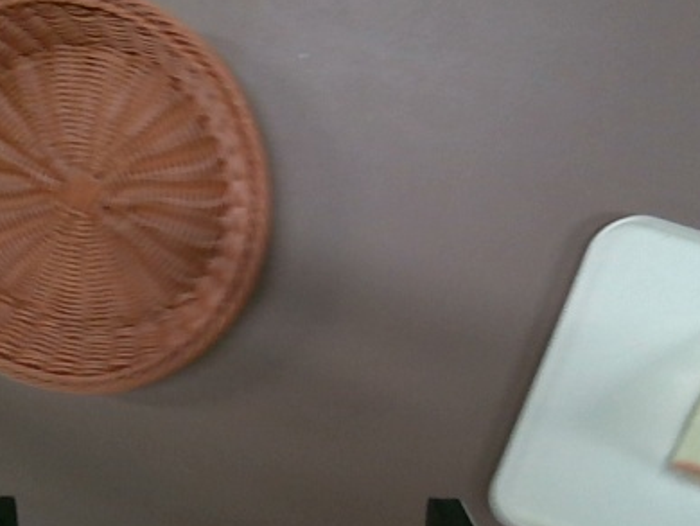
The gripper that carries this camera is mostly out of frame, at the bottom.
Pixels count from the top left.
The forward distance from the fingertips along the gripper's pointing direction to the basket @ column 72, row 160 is 38.8 centimetres.
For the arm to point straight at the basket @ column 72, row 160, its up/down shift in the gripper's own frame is 8.5 centimetres up.
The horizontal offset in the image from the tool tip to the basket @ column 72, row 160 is 14.4 centimetres left.
